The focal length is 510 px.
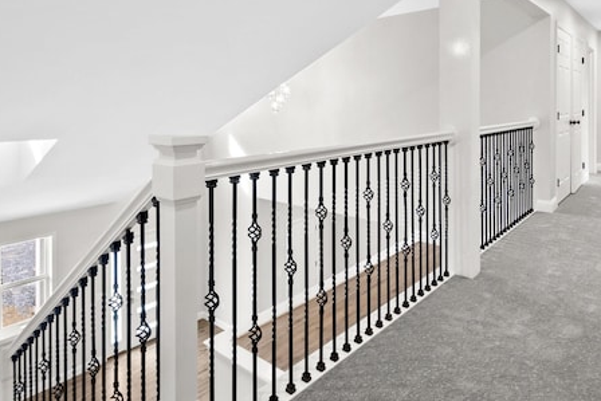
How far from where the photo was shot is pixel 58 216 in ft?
24.5

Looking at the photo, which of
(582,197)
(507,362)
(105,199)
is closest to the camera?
(507,362)

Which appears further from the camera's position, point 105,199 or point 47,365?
point 105,199

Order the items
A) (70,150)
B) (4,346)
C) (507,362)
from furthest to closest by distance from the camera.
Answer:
(70,150)
(4,346)
(507,362)

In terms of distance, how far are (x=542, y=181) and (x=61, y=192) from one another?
5.99m

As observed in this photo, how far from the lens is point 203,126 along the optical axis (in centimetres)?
648

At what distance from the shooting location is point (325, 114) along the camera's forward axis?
285 inches

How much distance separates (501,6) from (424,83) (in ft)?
3.76

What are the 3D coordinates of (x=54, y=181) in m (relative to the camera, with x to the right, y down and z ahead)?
(-3.14, -0.24, 6.27)

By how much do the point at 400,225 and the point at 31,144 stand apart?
467 centimetres

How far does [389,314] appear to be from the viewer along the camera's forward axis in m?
2.79

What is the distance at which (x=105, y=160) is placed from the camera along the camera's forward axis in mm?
6176

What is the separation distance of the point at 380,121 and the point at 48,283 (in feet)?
17.9

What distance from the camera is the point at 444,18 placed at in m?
3.49

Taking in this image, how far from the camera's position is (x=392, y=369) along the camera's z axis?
2238mm

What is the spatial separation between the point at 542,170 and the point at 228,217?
19.1 feet

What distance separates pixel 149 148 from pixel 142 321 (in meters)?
5.09

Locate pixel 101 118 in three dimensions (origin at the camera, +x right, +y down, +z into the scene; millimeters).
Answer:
(-2020, -829, 5008)

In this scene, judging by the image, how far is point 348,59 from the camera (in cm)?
690

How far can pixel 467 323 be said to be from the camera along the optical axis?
2.74m

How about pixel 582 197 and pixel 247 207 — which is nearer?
pixel 582 197

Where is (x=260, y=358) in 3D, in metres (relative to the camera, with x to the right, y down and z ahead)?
(-0.38, 1.48, 4.74)

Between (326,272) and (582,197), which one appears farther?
(326,272)
